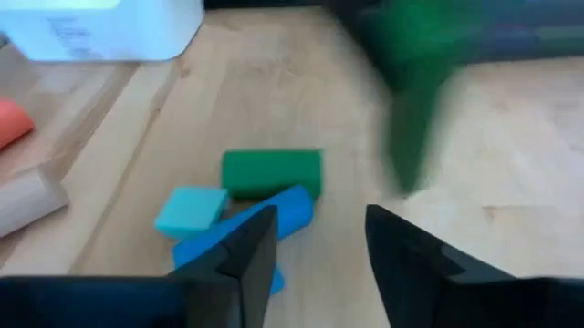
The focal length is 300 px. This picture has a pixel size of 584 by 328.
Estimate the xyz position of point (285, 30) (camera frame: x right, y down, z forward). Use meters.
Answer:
(-0.011, -0.160, 0.348)

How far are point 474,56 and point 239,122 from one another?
233 mm

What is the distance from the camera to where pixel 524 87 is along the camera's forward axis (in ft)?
0.85

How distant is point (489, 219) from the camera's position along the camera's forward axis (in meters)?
0.18

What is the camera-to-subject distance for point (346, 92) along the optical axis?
263mm

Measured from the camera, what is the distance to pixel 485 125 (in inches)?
9.02

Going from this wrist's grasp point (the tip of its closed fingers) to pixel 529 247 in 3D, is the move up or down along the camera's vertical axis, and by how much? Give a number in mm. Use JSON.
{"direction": "down", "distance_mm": 27}

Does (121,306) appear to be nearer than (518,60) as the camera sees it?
Yes

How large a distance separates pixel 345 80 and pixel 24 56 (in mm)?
359

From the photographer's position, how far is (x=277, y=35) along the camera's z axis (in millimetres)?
340

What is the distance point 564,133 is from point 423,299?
9.39 inches

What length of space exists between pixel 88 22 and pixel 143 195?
196mm

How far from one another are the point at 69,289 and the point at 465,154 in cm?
23.1

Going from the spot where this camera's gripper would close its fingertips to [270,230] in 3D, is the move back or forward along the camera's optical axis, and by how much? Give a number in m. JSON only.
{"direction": "back", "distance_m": 0.023}

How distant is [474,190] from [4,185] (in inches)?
11.25

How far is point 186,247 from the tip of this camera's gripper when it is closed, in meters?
0.08

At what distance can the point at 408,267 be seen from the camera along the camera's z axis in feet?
0.24

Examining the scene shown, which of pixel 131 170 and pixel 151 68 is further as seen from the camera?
pixel 151 68

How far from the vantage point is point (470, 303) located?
0.05 meters

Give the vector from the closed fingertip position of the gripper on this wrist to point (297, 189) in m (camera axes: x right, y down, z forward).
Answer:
(-0.009, -0.006, 0.058)

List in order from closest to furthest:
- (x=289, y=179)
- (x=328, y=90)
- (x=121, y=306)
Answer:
(x=121, y=306), (x=289, y=179), (x=328, y=90)

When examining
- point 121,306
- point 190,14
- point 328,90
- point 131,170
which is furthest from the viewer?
point 190,14

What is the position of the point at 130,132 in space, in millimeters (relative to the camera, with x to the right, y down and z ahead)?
(-133, -27, 239)

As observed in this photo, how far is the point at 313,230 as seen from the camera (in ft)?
0.57

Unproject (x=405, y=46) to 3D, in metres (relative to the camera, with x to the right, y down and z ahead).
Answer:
(0.026, -0.028, 0.069)

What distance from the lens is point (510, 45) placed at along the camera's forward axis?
276 mm
